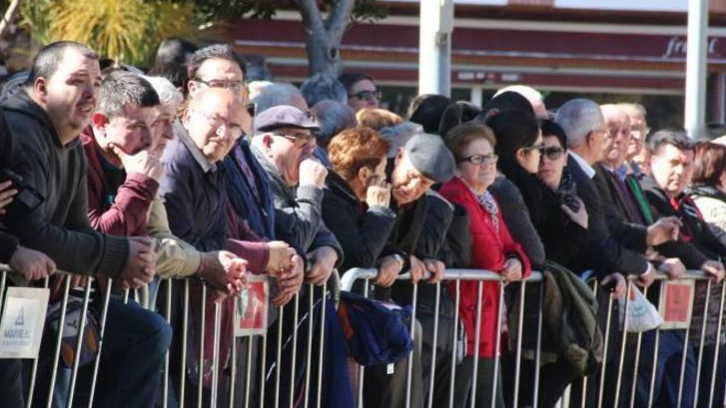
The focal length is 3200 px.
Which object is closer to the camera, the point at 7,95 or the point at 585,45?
the point at 7,95

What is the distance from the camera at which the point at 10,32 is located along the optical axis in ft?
122

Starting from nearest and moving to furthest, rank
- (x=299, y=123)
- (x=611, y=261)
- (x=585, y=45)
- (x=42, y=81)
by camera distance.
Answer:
(x=42, y=81)
(x=299, y=123)
(x=611, y=261)
(x=585, y=45)

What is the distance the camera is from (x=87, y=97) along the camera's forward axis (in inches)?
446

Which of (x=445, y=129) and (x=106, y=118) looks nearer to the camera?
(x=106, y=118)

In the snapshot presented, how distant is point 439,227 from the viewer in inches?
584

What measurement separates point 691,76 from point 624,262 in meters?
16.8

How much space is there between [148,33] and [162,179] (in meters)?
25.2

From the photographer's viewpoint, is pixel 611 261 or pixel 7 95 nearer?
pixel 7 95

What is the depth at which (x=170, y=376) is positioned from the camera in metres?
12.3

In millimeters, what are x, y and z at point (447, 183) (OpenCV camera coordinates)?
(417, -103, 15711)

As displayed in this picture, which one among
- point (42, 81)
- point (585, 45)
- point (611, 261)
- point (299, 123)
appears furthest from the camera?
point (585, 45)

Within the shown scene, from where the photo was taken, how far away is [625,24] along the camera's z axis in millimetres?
49537

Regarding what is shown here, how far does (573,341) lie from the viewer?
1578cm

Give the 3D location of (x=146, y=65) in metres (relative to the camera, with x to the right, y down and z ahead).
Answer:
(-2.49, -1.60, 36.72)

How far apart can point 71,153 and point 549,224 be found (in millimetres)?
5765

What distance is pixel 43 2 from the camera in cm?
3729

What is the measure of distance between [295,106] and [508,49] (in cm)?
3320

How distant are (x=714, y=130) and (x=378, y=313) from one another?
13.7 m

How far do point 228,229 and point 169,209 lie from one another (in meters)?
0.64

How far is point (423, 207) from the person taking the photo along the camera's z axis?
1483 cm

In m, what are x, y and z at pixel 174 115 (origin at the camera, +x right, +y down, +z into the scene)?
(-0.76, -0.36, 12.92)

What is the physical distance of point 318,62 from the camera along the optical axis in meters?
26.2
